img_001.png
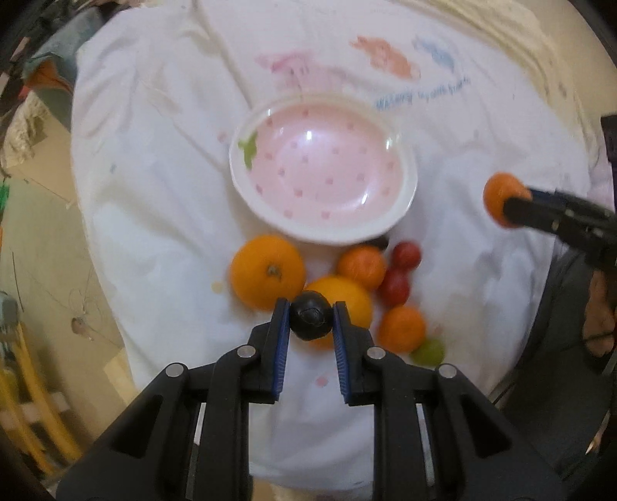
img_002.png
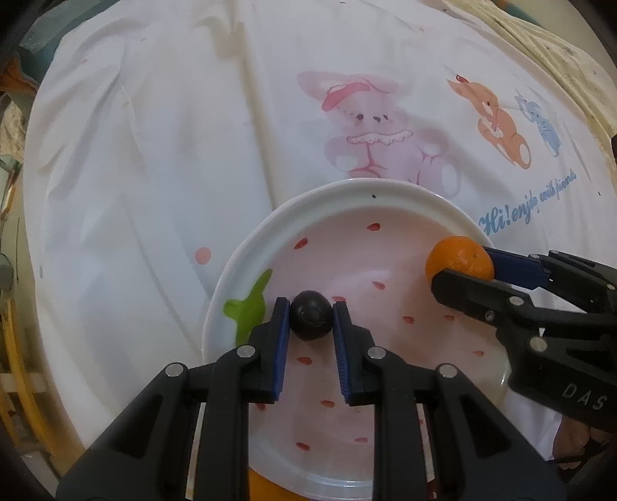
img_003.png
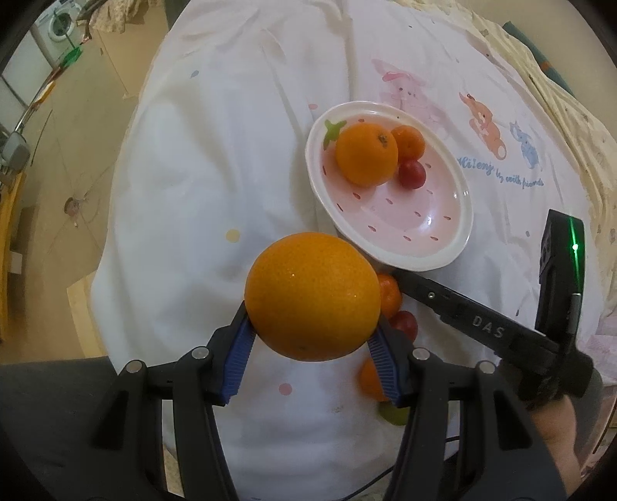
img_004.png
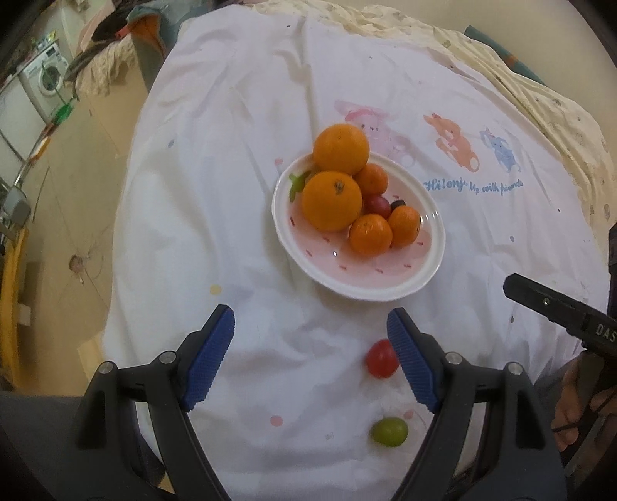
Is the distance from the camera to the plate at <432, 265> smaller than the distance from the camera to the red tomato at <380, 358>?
No.
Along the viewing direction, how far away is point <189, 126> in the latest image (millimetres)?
246
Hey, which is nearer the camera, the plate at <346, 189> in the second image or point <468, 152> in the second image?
plate at <346, 189> in the second image
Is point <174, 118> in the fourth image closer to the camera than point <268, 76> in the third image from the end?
No.
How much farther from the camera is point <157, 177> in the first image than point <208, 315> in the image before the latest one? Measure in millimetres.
51
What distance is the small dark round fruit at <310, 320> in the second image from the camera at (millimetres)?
115
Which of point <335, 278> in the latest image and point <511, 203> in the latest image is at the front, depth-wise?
point <335, 278> in the latest image
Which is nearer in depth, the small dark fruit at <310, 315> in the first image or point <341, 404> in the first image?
small dark fruit at <310, 315> in the first image
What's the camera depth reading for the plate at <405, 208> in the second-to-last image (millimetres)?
235
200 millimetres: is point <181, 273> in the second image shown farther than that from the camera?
No.
